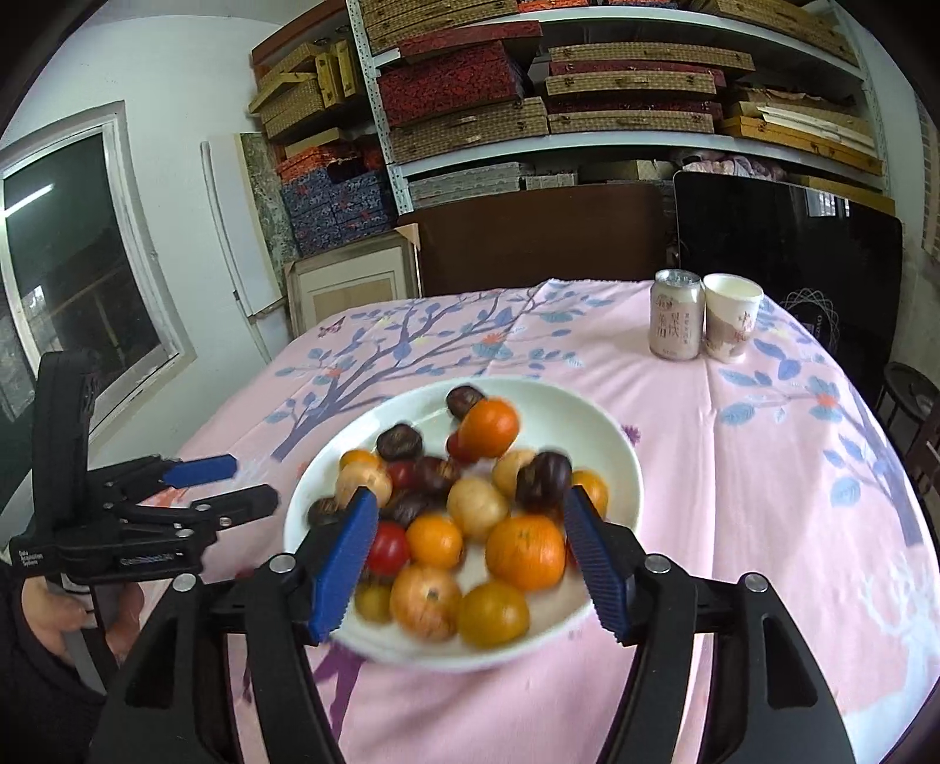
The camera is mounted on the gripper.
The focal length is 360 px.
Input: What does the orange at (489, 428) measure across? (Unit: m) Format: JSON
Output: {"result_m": 0.038}
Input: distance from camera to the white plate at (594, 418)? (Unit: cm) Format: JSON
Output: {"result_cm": 27.0}
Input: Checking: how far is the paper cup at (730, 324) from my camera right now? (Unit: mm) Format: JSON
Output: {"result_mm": 306}
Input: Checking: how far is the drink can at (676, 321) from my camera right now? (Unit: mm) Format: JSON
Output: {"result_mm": 336}
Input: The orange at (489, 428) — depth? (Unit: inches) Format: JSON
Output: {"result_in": 9.8}
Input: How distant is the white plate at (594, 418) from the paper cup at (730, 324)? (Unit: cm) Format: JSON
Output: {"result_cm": 20.4}
